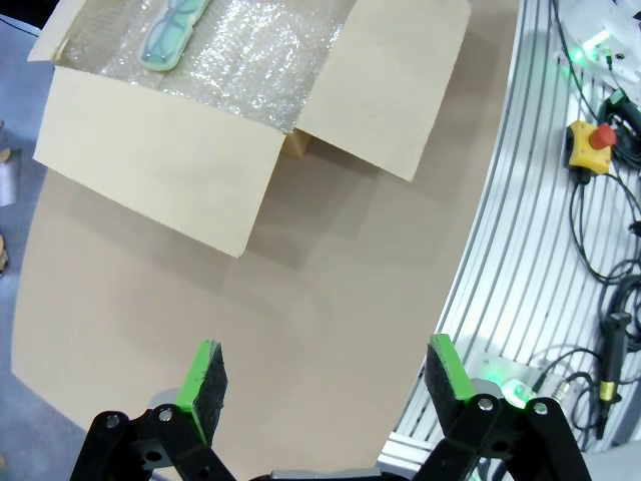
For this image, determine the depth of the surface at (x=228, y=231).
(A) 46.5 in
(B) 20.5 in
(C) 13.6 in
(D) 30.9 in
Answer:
C
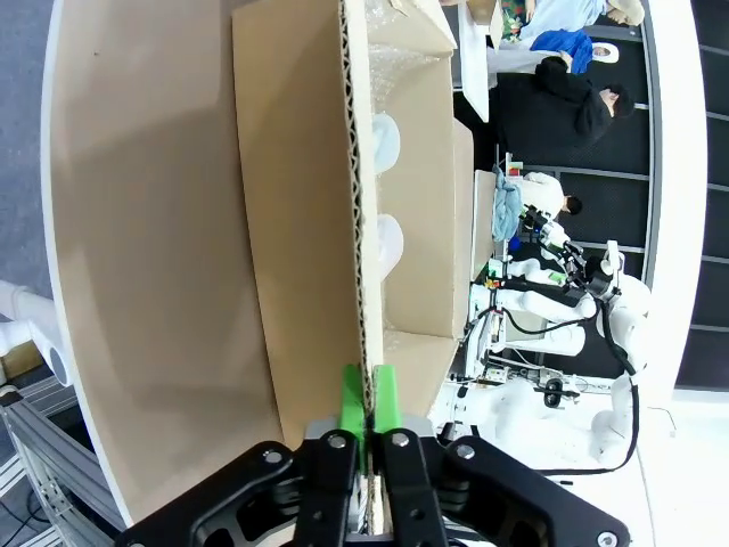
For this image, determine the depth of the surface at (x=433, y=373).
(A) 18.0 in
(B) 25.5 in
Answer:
A
